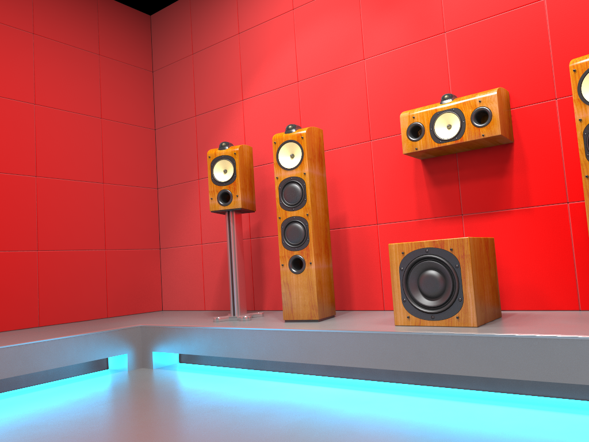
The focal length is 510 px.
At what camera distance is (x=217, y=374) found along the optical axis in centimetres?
267

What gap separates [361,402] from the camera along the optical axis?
1964 millimetres

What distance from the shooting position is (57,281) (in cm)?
347

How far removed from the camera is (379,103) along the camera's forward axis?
3.00 m

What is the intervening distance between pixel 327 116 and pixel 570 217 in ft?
4.97

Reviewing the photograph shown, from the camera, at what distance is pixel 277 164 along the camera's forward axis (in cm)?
273

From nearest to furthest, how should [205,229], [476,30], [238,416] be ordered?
[238,416]
[476,30]
[205,229]

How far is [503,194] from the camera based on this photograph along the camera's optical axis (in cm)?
256

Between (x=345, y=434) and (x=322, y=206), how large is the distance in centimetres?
137

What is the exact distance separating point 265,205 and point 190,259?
85cm

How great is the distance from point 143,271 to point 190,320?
1106mm

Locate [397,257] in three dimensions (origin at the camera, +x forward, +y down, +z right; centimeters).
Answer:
(224, 16, 45)

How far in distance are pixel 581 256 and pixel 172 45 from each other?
335 centimetres

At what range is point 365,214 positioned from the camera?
3036 millimetres

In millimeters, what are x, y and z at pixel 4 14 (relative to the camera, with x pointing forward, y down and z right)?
(3376, -1365, -1921)

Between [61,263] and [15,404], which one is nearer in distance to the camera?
[15,404]

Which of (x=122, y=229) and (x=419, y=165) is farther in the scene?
(x=122, y=229)

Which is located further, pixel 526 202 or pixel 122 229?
pixel 122 229

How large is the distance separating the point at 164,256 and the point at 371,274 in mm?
1903

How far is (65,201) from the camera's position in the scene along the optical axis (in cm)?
358

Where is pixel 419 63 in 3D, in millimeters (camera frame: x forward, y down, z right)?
(2863, -883, 699)

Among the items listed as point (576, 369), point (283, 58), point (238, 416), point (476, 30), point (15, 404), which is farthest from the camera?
point (283, 58)

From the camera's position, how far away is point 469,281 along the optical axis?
80.5 inches
